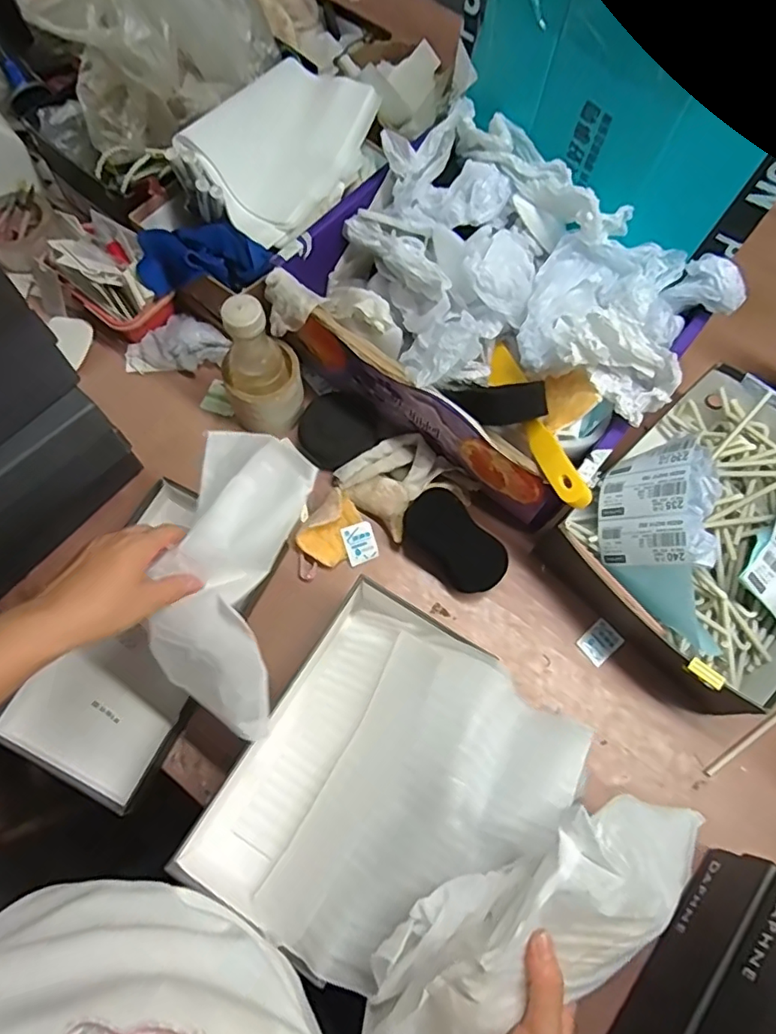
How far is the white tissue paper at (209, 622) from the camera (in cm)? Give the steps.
Endpoints: (285, 438), (228, 729)
True span ~ 25.9 cm
Apparent span = sqrt((285 - 228)**2 + (729 - 438)**2) = 297 px
Focal length ~ 570 px
Distance from the camera = focal length * true span / apparent span = 570 * 25.9 / 297 = 49.7 cm
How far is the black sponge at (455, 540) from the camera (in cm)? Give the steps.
Endpoints: (410, 502), (492, 588)
True span ~ 13.3 cm
Apparent span = sqrt((492 - 410)**2 + (588 - 502)**2) = 119 px
Distance from the camera = focal length * true span / apparent span = 570 * 13.3 / 119 = 63.7 cm
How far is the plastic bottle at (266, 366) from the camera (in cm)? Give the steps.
Endpoints: (249, 294), (275, 436)
True span ~ 15.8 cm
Apparent span = sqrt((275 - 249)**2 + (436 - 294)**2) = 144 px
Distance from the camera = focal length * true span / apparent span = 570 * 15.8 / 144 = 62.5 cm
